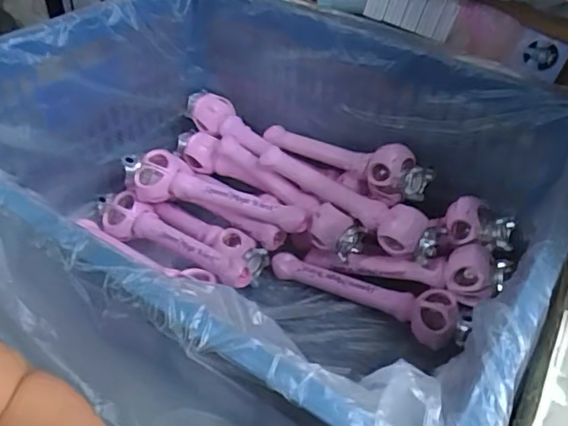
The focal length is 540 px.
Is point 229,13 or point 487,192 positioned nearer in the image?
point 487,192

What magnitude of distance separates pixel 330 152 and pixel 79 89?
452 millimetres

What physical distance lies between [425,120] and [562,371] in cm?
50.9

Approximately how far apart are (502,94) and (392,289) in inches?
14.73

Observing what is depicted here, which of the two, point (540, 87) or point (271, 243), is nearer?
point (540, 87)

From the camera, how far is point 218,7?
0.999m

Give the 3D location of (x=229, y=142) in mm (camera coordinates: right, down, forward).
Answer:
(-110, -142, 1084)

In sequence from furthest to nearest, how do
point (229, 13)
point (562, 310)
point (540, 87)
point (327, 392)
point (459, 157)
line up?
point (229, 13) > point (459, 157) > point (540, 87) > point (562, 310) > point (327, 392)

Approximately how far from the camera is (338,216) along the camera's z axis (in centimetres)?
93.8

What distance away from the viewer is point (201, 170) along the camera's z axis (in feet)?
3.682

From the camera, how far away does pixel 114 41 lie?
91.4 centimetres

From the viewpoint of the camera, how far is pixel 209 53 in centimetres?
107.1

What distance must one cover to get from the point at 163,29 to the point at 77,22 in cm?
18.0

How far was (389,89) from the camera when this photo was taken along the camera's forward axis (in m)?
0.888

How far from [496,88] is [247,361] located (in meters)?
0.578

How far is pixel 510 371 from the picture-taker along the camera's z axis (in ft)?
1.412

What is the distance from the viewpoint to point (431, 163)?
918 millimetres

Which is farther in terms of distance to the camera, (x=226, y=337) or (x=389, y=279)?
(x=389, y=279)

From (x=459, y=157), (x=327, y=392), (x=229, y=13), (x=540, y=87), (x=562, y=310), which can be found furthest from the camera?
(x=229, y=13)

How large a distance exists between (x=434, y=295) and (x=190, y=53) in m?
0.660

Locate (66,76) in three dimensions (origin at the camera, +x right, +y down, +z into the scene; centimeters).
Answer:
(-35.3, -22.1, 87.7)

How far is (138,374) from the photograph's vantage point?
54.6 centimetres

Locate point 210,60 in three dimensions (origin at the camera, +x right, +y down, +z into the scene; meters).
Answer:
(-0.150, -0.310, 1.082)
